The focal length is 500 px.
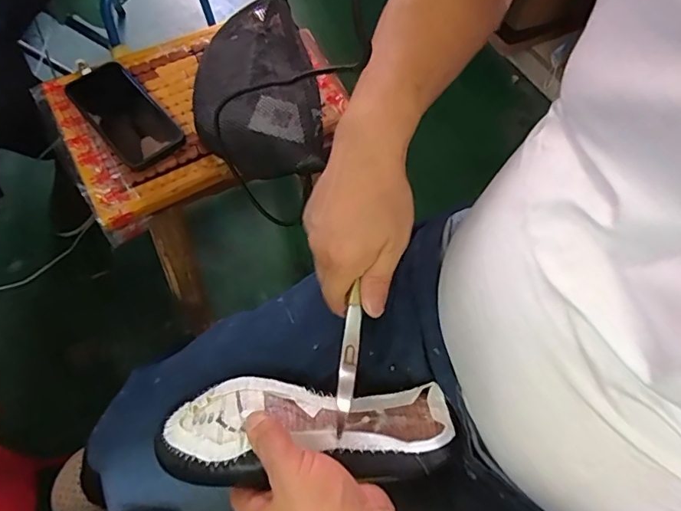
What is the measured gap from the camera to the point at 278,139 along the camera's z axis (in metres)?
0.575

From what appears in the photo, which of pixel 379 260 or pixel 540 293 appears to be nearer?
pixel 540 293

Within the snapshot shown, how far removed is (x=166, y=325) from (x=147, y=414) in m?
0.542

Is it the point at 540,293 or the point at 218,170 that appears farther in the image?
the point at 218,170

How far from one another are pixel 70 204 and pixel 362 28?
98.9cm

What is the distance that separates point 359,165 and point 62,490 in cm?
74.4

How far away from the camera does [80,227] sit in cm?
99.8

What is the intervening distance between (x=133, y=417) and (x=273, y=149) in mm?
316

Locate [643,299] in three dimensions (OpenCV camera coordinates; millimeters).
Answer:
(141, 21, 237)

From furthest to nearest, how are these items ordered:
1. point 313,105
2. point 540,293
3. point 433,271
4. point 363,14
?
point 363,14, point 313,105, point 433,271, point 540,293

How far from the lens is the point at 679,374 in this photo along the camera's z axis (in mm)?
214

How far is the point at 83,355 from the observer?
2.981 feet

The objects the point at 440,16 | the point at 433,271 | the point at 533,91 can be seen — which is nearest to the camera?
the point at 440,16

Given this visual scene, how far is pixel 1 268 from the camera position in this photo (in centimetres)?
96.4

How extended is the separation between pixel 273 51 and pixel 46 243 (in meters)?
0.686

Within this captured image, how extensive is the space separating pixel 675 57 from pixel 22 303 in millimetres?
1027

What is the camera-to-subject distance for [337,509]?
297mm

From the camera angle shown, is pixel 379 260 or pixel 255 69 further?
pixel 255 69

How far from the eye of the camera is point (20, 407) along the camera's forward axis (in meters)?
0.869

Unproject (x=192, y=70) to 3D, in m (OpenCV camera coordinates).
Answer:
(-0.201, -0.250, 0.662)

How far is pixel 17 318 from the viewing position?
2.956 feet

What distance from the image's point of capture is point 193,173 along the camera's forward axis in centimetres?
59.7

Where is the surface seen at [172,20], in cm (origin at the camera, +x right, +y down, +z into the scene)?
(-44.3, -62.0, 128.5)
